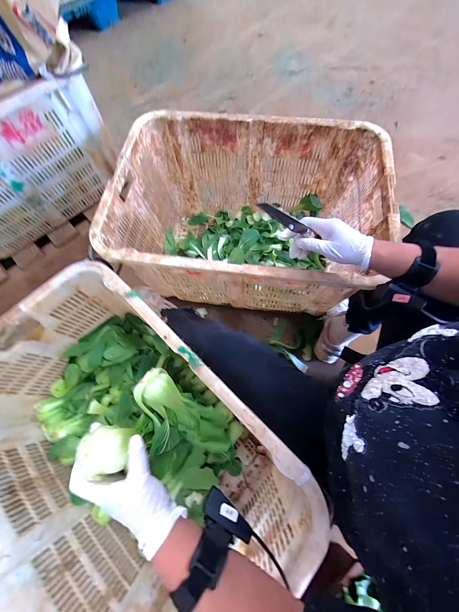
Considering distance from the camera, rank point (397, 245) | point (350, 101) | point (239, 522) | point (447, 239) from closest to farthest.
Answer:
1. point (239, 522)
2. point (397, 245)
3. point (447, 239)
4. point (350, 101)

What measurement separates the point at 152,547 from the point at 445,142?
1803 millimetres

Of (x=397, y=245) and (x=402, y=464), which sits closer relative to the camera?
(x=402, y=464)

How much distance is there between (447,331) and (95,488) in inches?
17.13

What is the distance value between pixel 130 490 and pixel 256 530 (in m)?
0.366

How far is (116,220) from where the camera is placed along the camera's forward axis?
0.587 meters

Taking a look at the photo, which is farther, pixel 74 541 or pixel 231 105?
pixel 231 105

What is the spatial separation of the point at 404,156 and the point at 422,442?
1.323 m

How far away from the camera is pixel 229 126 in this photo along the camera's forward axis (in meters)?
0.639

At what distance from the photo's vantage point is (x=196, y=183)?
0.831 m

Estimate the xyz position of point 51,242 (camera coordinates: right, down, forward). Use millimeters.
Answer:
(-620, -221, 809)

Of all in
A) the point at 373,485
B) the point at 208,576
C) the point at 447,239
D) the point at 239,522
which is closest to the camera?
the point at 373,485

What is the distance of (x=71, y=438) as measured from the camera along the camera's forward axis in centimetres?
59.6

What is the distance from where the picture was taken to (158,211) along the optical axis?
78.4cm

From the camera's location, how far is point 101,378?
0.695 metres

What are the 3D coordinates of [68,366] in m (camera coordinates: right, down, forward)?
(-0.443, 0.166, 0.639)

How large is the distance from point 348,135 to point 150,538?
904mm

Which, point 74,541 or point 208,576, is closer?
point 208,576

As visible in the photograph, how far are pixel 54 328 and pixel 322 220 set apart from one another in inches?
25.23

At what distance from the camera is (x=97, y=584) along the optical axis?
466 mm

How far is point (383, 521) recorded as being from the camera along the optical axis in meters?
0.177

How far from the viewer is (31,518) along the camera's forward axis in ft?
1.544

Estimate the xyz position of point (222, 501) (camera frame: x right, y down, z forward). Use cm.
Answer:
(-0.9, 25.8, 30.7)
